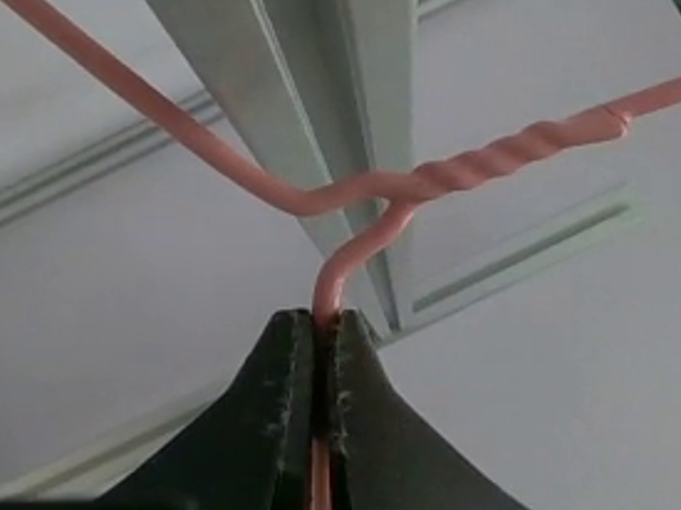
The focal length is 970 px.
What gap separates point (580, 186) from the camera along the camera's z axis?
1034mm

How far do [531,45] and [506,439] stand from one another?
0.42 meters

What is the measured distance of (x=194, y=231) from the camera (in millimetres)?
1053

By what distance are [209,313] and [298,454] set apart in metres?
0.96

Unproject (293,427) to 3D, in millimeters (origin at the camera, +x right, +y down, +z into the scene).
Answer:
(-5, 17, 100)

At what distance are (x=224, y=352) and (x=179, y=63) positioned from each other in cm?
31.1

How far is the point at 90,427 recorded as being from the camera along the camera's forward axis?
1.04 metres

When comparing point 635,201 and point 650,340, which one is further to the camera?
point 650,340

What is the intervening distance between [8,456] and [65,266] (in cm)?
21.3

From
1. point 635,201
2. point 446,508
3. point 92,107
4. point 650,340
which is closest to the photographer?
point 446,508

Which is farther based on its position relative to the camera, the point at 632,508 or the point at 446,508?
the point at 632,508

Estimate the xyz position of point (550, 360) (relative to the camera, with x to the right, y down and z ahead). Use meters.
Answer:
(0.217, 0.108, 1.015)

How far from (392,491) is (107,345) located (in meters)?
1.00

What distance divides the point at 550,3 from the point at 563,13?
0.02m

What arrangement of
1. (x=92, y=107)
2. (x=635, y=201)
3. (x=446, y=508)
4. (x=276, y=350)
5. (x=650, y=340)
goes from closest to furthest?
1. (x=446, y=508)
2. (x=276, y=350)
3. (x=635, y=201)
4. (x=92, y=107)
5. (x=650, y=340)

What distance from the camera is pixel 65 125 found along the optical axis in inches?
37.54

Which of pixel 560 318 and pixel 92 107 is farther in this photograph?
pixel 560 318

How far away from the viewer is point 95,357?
104.7cm

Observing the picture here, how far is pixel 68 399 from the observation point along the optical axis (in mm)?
1043

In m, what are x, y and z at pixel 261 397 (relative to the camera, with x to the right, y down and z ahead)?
(-0.009, 0.015, 0.107)

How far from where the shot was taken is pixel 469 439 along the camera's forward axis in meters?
1.01

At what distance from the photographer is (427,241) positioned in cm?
103.3

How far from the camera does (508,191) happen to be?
103.7cm
